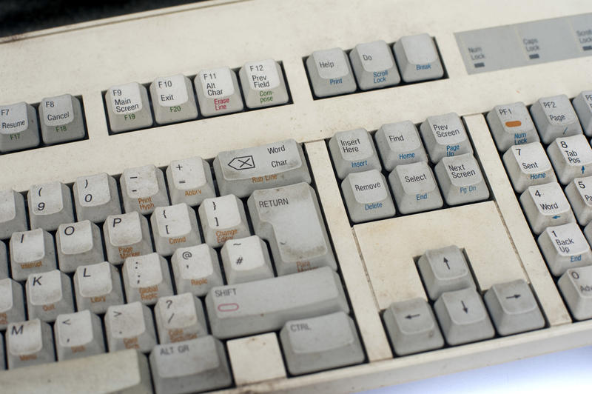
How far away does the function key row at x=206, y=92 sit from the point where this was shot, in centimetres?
37.0
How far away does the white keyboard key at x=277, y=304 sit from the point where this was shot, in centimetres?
33.3
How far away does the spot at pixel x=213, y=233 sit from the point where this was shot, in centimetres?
34.4
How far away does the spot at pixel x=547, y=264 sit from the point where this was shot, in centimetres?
34.9
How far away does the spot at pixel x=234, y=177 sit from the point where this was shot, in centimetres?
35.5
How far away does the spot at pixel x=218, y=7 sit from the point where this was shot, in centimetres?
39.6
